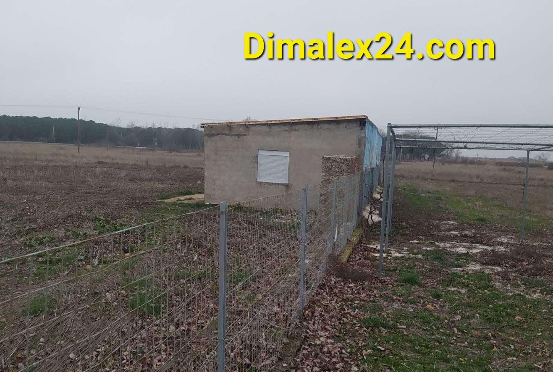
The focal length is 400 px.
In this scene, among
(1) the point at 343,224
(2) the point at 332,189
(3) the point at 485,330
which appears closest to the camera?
(3) the point at 485,330

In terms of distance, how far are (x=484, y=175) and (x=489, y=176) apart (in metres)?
1.16

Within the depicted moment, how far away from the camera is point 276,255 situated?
4.32 m

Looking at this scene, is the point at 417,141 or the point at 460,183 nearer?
the point at 417,141

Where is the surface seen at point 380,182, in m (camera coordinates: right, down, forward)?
(6.57, -0.21, 26.11)

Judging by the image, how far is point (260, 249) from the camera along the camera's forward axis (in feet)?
12.9

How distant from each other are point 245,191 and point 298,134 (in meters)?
2.90

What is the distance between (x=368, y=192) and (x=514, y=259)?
7436mm

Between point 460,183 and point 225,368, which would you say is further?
point 460,183

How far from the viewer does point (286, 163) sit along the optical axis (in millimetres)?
14233

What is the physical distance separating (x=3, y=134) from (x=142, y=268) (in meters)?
86.8

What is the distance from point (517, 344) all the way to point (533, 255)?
5222mm

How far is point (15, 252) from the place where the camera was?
750 centimetres

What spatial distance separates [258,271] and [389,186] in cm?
577

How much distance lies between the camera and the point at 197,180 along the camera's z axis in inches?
1014

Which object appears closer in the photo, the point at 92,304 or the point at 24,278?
the point at 92,304

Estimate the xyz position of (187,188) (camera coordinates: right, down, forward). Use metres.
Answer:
(-4.45, 0.14, 19.96)

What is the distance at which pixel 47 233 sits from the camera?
9.02 meters

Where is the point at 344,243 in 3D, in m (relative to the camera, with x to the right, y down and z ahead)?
(1.56, 1.34, 9.39)

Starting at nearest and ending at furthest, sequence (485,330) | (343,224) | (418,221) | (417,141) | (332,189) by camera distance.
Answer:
(485,330) < (332,189) < (343,224) < (417,141) < (418,221)

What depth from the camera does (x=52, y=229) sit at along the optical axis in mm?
9396

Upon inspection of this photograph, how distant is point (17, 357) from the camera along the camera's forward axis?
2201mm

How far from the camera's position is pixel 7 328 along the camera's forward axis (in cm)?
161
